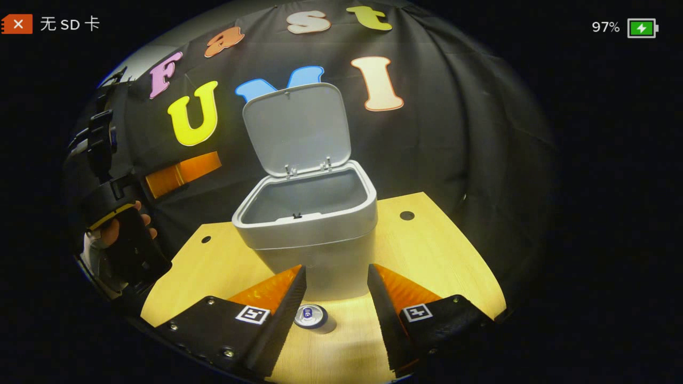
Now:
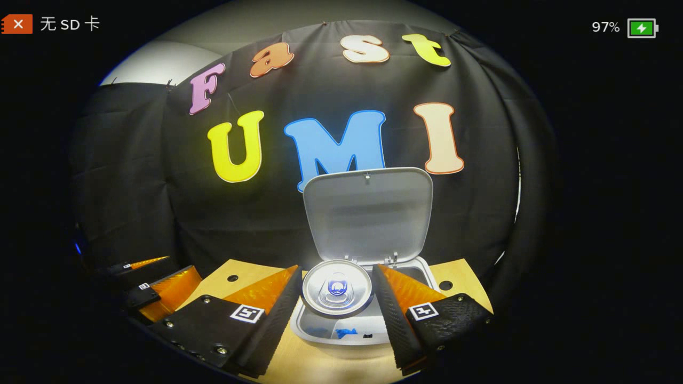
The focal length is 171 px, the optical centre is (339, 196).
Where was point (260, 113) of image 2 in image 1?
[214, 82]
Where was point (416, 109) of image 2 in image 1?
[353, 62]
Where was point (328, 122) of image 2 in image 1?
[274, 79]
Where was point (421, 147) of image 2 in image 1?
[359, 91]
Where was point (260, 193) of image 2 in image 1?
[218, 151]
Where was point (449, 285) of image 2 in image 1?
[410, 215]
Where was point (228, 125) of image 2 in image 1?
[186, 98]
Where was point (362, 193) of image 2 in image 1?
[288, 107]
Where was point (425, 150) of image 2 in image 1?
[363, 92]
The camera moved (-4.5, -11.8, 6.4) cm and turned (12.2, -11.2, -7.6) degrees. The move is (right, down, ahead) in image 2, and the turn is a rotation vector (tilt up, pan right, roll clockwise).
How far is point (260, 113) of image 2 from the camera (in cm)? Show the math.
Match in image 1: (214, 82)
Lens distortion: too large to triangulate
Depth by eye ≈ 51.5 cm
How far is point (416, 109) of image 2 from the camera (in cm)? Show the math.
Match in image 1: (353, 62)
Lens distortion: too large to triangulate
Depth by eye ≈ 47.0 cm
